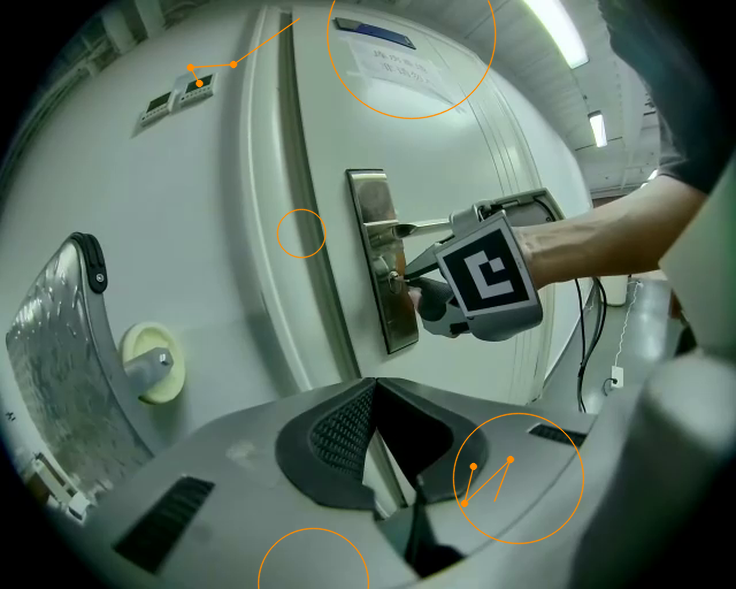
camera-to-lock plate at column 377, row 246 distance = 268mm
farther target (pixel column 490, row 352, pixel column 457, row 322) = pixel column 490, row 352
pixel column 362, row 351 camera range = 279mm
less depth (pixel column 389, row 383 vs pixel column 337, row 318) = pixel column 389, row 383
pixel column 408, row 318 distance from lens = 304mm
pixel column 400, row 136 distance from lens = 277mm
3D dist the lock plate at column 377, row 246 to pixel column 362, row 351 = 172mm
